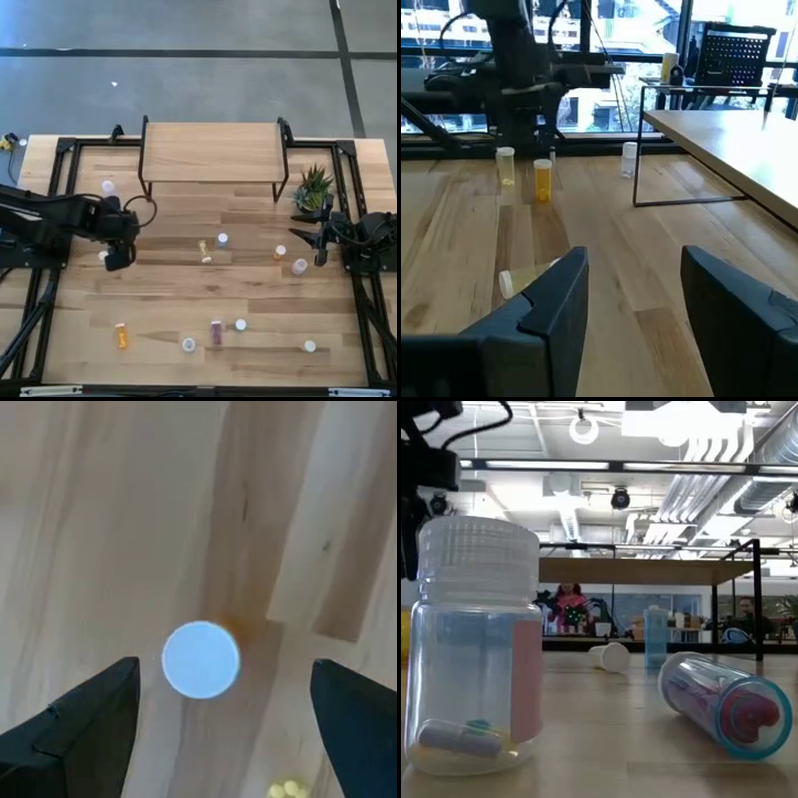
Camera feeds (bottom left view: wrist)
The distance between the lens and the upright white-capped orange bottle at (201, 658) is 0.14 meters.
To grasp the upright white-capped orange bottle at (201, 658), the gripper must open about 0.03 meters.
